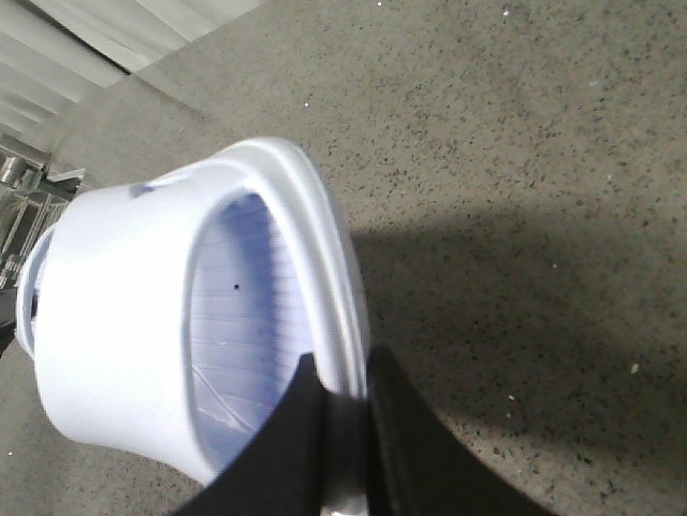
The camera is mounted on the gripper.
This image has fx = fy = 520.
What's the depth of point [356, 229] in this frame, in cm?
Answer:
It's 34.5 cm away.
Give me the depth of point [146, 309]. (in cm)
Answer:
Looks like 11.9 cm.
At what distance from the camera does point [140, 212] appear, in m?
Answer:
0.132 m or so.
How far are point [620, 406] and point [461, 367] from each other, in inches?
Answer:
Close to 2.8 in.
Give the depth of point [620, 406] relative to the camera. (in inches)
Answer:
About 7.9 in.
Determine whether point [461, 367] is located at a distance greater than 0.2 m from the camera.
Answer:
Yes.
